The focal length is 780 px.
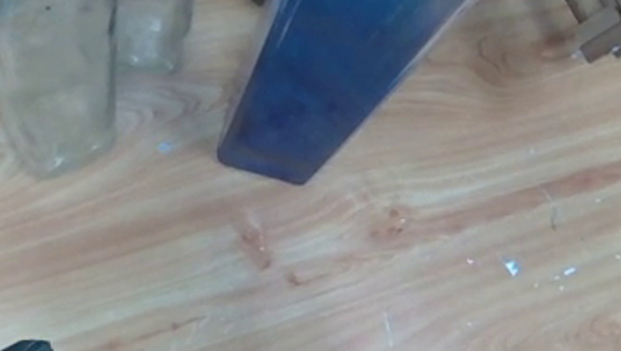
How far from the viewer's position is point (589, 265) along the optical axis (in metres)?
0.521

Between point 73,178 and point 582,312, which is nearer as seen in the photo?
point 73,178

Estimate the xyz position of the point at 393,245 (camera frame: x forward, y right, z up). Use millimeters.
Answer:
(492, 52, -44)

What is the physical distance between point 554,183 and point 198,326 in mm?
255

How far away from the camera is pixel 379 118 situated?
1.682 feet

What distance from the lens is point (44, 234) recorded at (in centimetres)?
44.4

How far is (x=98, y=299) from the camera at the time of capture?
1.450 ft

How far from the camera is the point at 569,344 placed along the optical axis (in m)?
0.503

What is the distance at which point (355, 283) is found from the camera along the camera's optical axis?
18.92 inches

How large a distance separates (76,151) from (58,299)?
0.086 meters

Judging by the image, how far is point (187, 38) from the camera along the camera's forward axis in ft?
1.629

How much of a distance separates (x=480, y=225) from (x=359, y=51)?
0.236 meters

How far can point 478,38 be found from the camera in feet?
1.788

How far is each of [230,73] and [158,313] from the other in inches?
6.15

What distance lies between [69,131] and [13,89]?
67 millimetres

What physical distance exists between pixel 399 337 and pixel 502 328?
0.229 feet

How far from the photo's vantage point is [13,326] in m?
0.427

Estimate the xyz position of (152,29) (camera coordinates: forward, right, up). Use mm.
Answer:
(439, -87, 79)

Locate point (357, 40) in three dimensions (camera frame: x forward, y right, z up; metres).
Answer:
(0.300, 0.017, 0.049)

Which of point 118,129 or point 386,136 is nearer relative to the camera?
point 118,129
